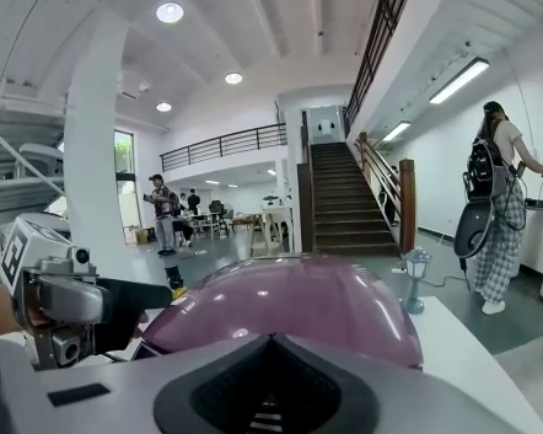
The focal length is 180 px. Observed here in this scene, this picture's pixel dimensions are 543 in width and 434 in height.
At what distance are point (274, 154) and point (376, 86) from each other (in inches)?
169.50

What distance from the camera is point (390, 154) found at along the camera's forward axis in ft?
16.65

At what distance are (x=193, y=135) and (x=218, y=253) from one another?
5921 mm

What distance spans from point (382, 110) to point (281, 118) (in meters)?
4.71

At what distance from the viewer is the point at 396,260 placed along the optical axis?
204.5 centimetres

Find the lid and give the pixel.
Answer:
(289, 300)

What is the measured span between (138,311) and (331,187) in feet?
13.26

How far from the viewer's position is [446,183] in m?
2.61

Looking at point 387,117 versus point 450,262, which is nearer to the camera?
point 450,262

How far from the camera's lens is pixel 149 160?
6882 mm

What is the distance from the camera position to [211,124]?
7.06 m

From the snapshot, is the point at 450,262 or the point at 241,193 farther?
the point at 241,193

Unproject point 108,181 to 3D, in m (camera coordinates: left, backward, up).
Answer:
(0.948, -0.899, 0.238)

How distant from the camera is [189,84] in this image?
6232mm

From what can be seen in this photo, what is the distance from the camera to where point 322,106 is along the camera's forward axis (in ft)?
22.52

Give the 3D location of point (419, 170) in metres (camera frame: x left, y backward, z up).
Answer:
(-3.319, -3.536, 1.162)

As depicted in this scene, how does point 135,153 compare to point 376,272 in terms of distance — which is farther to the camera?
point 135,153

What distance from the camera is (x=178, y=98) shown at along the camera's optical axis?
6.84 metres
